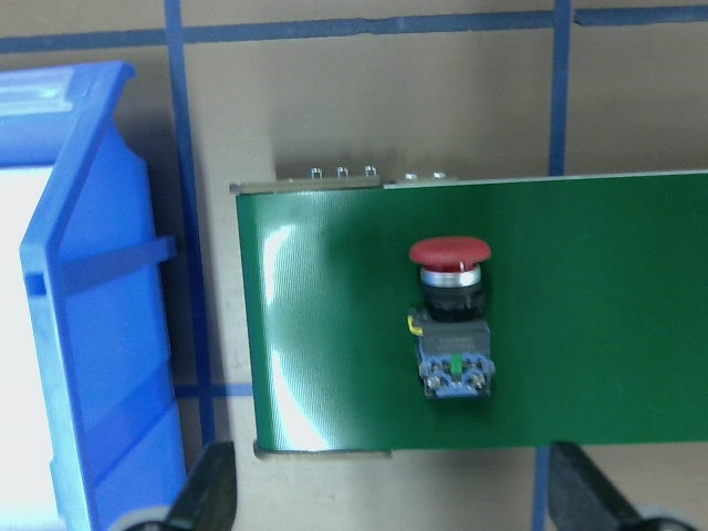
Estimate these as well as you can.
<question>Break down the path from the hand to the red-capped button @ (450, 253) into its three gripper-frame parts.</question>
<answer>About 35 mm to the right, 53 mm up and 108 mm forward.</answer>
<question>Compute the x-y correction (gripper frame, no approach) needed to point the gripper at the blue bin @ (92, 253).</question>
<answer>The in-plane displacement from the gripper axis to the blue bin @ (92, 253) amounts to 144 mm to the left and 53 mm up.</answer>
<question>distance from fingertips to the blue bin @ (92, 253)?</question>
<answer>Estimated at 182 mm.</answer>
